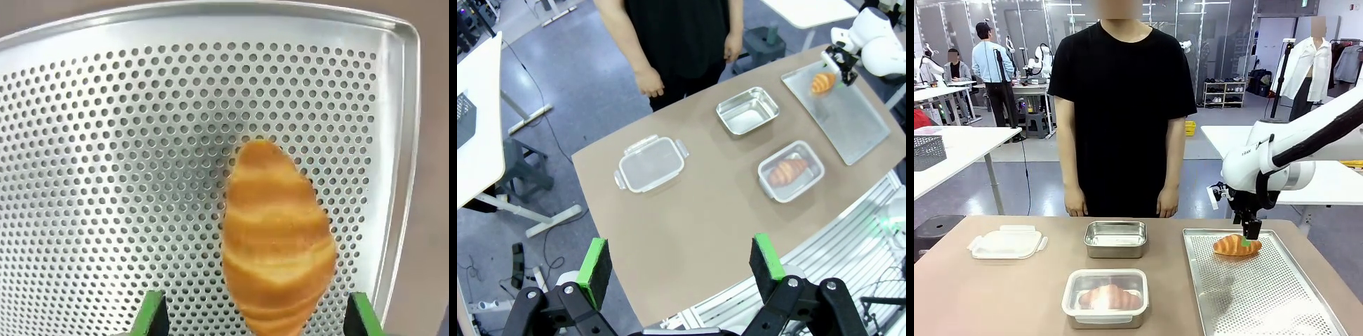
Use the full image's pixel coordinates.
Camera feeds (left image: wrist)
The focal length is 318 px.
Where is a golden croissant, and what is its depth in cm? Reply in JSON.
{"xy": [276, 243], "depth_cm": 16.3}
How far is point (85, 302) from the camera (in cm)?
21.3
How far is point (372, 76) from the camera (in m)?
0.183
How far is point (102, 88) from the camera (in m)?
0.167
